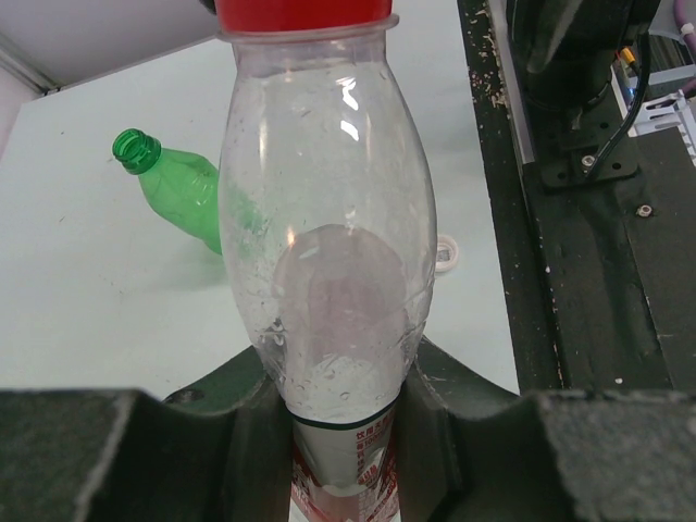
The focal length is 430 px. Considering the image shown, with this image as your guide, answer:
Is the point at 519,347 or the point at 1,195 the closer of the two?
the point at 519,347

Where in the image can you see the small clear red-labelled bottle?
[332,250]

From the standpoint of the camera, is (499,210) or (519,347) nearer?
(519,347)

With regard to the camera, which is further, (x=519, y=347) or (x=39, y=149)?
(x=39, y=149)

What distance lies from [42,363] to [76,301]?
2.89 inches

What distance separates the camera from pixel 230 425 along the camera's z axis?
0.057 m

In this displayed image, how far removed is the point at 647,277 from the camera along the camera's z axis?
0.302 m

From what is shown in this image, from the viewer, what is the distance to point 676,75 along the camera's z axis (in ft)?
1.159

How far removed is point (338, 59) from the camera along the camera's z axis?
7.1 cm

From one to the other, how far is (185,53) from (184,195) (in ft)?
1.250

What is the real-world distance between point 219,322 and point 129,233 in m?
0.184

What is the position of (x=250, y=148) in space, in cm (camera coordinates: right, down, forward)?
(-1.8, -2.1, 7.6)

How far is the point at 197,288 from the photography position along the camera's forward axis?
1.418 ft

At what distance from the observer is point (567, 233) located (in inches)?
13.14

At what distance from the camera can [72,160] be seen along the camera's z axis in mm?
589

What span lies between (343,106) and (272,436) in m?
0.066

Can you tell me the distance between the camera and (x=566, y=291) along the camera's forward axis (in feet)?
1.042

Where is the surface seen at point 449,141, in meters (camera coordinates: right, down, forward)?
(0.093, -0.116, 0.403)
